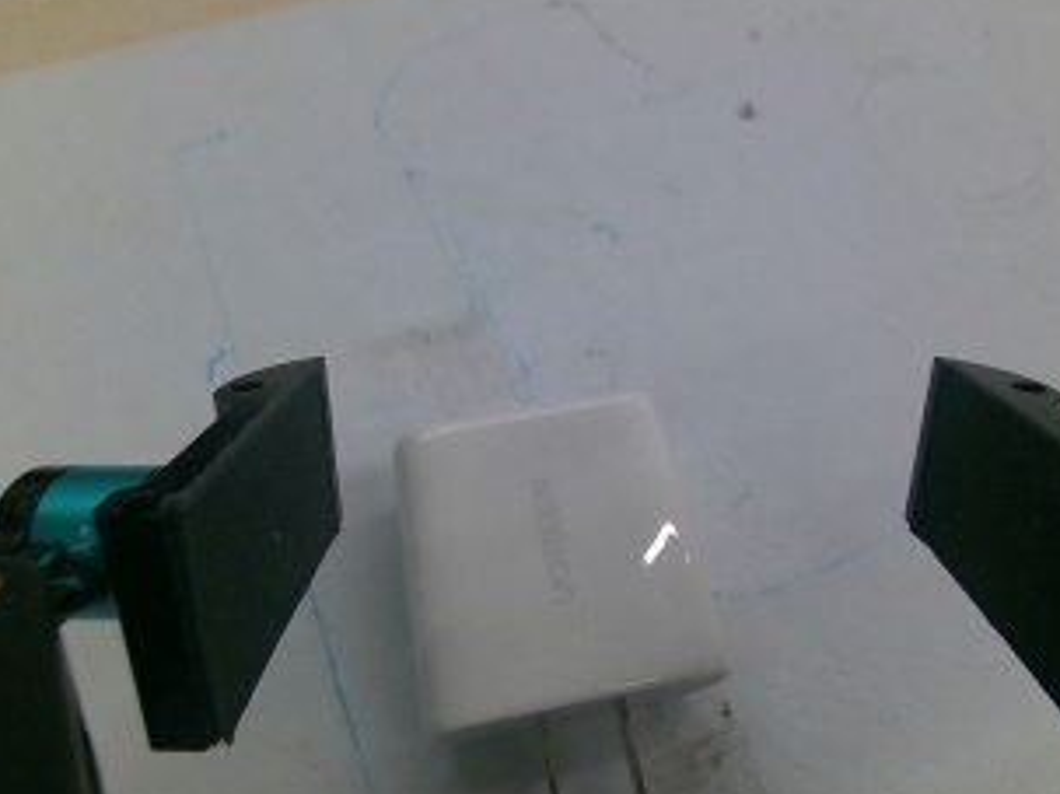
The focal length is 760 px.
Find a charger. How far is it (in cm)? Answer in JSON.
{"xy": [557, 596], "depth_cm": 11.5}
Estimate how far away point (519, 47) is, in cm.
21.5
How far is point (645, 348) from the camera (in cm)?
16.8
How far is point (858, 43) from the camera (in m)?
0.22
